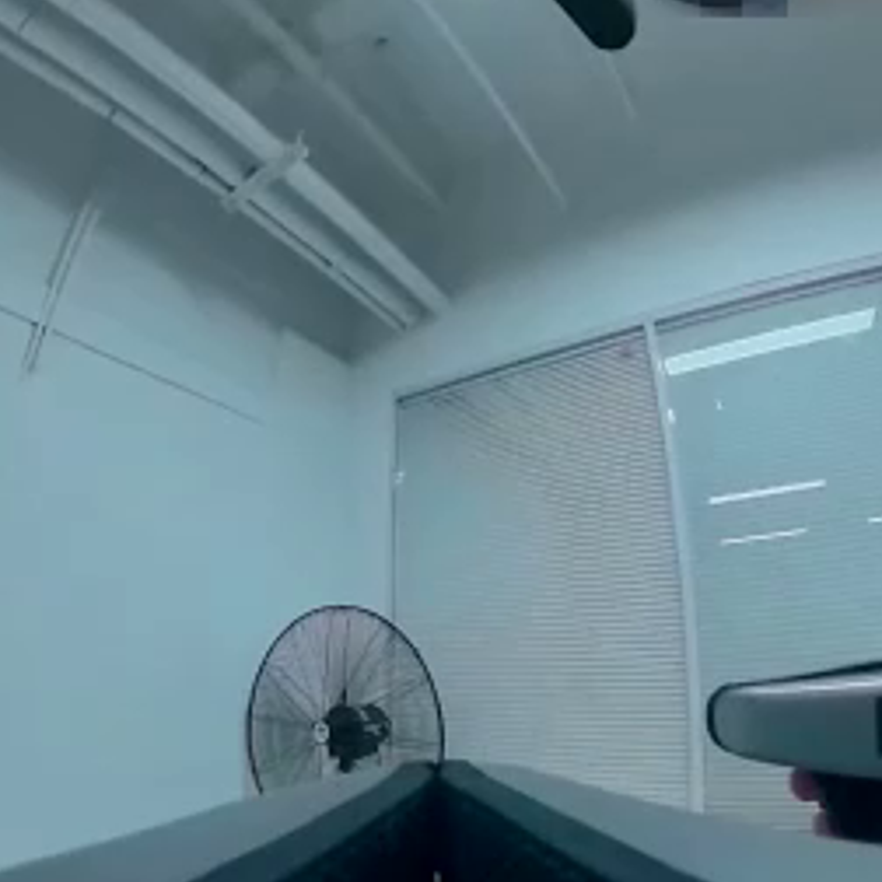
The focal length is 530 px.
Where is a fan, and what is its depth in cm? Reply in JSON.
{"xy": [344, 698], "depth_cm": 167.2}
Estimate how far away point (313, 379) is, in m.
2.415
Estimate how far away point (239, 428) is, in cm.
201.1
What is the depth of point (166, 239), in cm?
182.0
